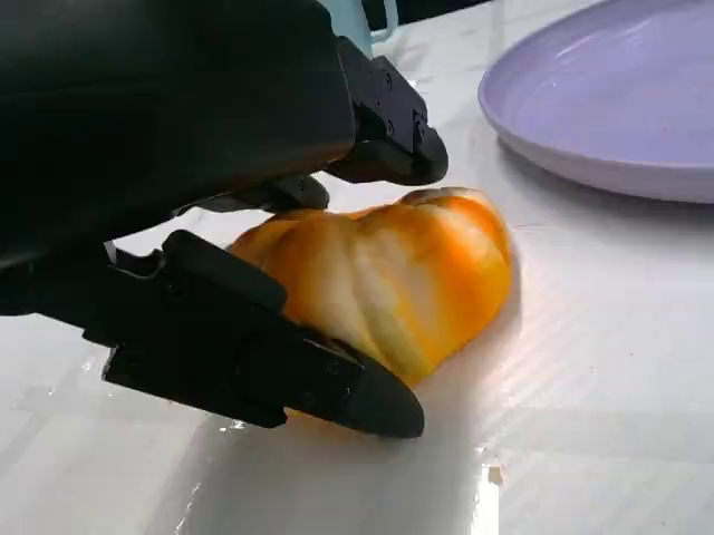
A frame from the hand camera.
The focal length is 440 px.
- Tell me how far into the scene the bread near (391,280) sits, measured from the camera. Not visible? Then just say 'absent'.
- 12.0 centimetres
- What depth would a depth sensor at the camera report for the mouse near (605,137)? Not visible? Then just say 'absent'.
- absent
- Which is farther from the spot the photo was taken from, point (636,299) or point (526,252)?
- Point (526,252)
